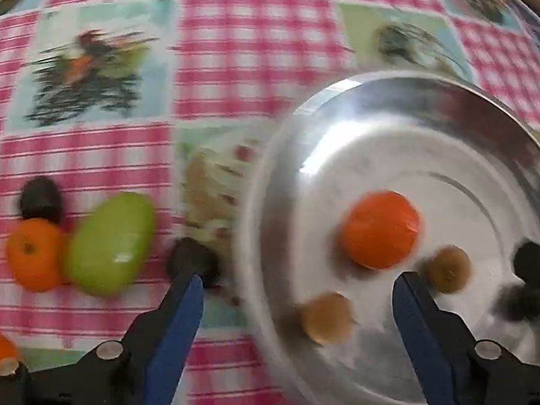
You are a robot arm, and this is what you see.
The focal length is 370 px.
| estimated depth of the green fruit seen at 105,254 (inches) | 5.6 |
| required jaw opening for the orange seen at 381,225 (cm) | 4.0 |
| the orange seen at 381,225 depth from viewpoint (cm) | 16.9 |
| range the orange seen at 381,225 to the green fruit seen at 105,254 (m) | 0.126 |
